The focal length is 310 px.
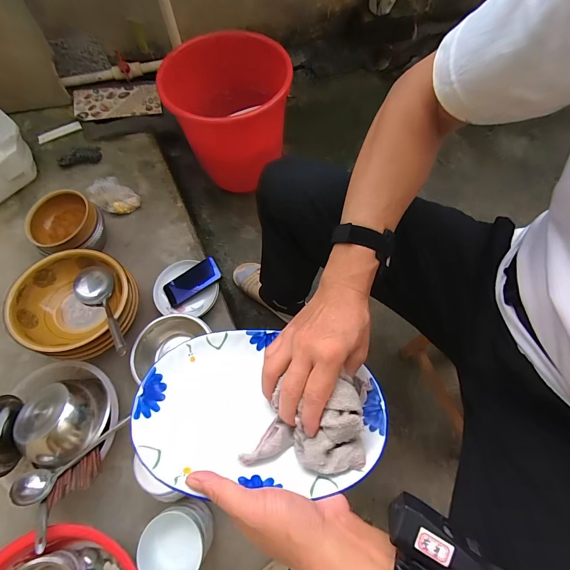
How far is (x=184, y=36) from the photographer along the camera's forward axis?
3.816ft

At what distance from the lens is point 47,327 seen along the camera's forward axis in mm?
724

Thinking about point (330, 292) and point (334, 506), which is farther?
point (330, 292)

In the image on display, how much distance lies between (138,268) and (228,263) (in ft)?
0.885

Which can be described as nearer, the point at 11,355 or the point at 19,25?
the point at 11,355

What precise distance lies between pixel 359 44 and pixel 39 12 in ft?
3.758

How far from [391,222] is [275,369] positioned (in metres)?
0.210

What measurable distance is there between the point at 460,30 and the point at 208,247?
855 mm

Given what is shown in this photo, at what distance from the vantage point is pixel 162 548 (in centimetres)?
56.0

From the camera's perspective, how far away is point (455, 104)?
29.8 cm

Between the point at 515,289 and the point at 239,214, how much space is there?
86.7cm

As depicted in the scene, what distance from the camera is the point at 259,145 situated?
34.77 inches

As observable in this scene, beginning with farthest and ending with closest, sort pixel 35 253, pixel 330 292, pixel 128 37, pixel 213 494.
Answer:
pixel 128 37 > pixel 35 253 > pixel 330 292 > pixel 213 494

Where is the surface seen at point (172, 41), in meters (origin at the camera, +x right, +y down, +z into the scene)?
(-0.388, -0.841, 1.037)

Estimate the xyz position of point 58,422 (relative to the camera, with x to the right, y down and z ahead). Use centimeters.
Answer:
(-47.6, 28.6, 63.6)

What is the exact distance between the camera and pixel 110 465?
0.693m

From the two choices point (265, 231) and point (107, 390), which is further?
point (107, 390)

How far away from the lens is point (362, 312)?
336 millimetres

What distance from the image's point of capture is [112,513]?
660mm

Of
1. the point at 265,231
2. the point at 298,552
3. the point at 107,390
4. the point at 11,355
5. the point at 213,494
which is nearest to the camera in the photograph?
the point at 298,552

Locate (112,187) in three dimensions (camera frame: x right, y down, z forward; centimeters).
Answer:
(-53.1, -30.1, 92.4)

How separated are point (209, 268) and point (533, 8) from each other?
0.755 meters

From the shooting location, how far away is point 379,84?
1.210 metres
